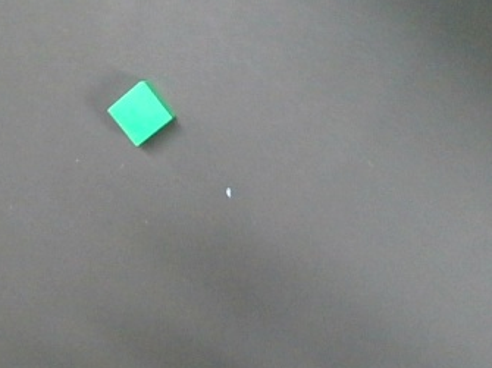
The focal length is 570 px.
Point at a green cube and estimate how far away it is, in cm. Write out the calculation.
Pixel: (138, 110)
Edge pixels: (122, 127), (159, 98)
Apparent size = sqrt((159 - 122)^2 + (127 - 98)^2) = 47 px
Real size: about 3.6 cm
Distance = focal length * real size / apparent size = 570 * 3.6 / 47 = 43.7 cm
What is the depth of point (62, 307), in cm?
51.6
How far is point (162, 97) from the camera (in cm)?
45.5
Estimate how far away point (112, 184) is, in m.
0.479
